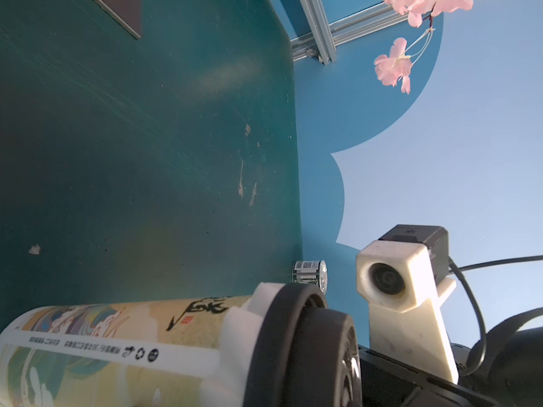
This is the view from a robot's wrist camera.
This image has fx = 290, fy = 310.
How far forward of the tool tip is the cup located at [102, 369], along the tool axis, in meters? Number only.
0.010
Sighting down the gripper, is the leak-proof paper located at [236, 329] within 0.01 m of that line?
No.
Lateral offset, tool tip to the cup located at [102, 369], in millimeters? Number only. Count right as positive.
-51
